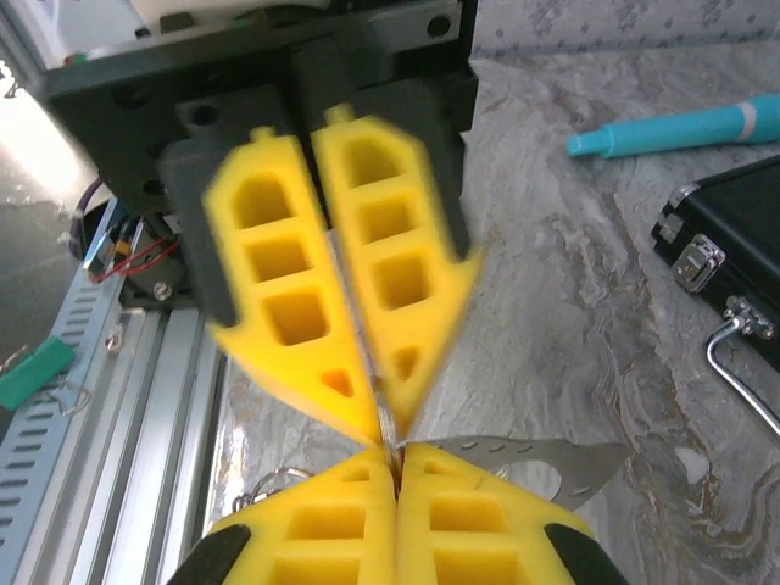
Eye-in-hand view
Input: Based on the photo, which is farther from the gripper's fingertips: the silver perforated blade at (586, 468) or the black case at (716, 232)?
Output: the black case
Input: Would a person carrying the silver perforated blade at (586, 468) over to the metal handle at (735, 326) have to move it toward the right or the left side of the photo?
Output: right
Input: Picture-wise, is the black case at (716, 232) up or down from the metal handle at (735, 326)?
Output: up
